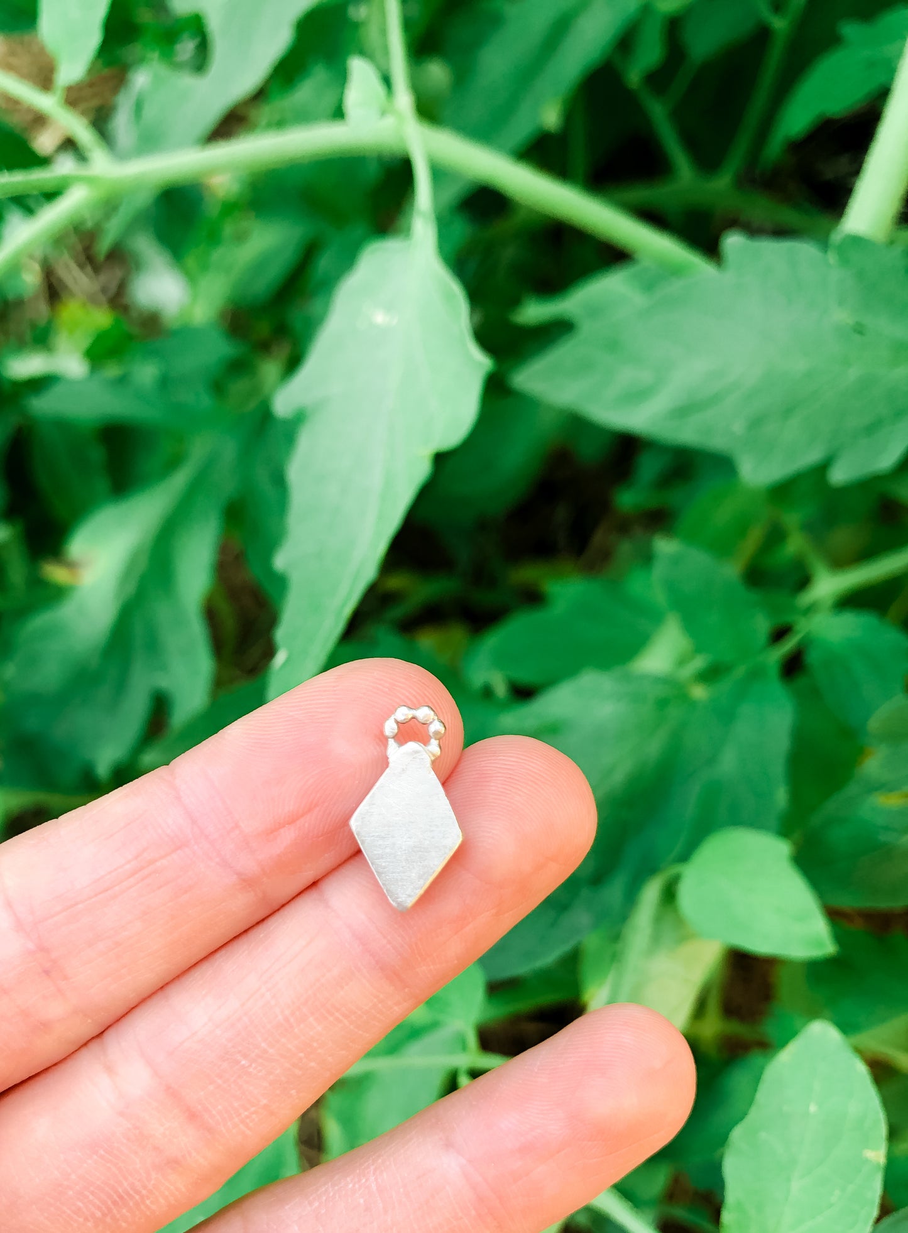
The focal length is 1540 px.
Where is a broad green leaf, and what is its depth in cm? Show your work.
Position in the image: (368, 434)
Opposite edges: (283, 689), (427, 238)
Size in pixels = √((427 - 283)² + (689 - 238)²) = 473 px
Real size ≈ 5.5 cm
Distance = focal length × real size / size in pixels = 1540 × 5.5 / 473 = 17.9 cm
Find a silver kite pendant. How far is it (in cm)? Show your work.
Position in the image: (407, 815)
Opposite edges: (403, 911), (412, 706)
Size in pixels = √((412 - 403)² + (911 - 706)²) = 205 px
Real size ≈ 2.2 cm
Distance = focal length × real size / size in pixels = 1540 × 2.2 / 205 = 16.5 cm
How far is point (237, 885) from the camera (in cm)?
17.3
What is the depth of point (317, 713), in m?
0.17
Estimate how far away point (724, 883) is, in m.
0.17
